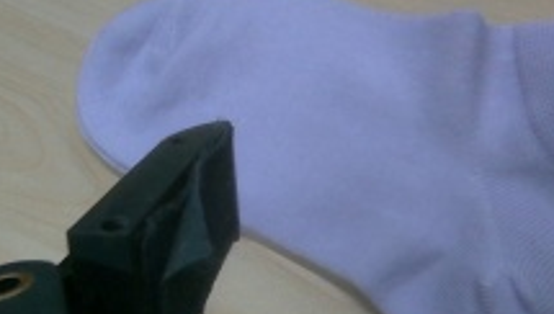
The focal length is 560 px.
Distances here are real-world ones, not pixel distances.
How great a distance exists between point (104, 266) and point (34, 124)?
0.171 m

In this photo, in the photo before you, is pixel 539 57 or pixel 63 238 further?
pixel 63 238

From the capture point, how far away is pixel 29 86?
0.235 metres

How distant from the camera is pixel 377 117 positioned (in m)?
0.163

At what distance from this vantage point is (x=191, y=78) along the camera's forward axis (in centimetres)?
19.4

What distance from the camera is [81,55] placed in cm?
23.3

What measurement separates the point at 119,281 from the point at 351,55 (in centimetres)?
12.4

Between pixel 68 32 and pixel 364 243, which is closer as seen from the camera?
pixel 364 243

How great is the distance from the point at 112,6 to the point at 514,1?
0.161 m

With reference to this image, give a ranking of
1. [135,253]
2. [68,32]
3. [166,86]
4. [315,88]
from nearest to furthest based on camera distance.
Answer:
[135,253]
[315,88]
[166,86]
[68,32]

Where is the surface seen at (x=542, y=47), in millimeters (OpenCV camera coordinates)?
(76, -31, 148)

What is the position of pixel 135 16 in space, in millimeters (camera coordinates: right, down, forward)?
(-51, -52, 215)

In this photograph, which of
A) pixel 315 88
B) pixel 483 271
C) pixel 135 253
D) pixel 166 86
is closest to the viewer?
pixel 135 253

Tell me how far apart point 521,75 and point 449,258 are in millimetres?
57

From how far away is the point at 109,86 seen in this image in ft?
0.671

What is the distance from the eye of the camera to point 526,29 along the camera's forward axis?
0.153 metres

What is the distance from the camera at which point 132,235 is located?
6.7 cm

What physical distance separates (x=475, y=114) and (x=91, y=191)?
0.413 feet

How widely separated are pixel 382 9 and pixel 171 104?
0.079m

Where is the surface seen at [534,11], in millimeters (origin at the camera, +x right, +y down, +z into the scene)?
(83, -47, 168)

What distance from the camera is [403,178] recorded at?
0.496 feet

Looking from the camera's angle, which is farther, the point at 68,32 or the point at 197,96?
the point at 68,32

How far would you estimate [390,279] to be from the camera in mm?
139
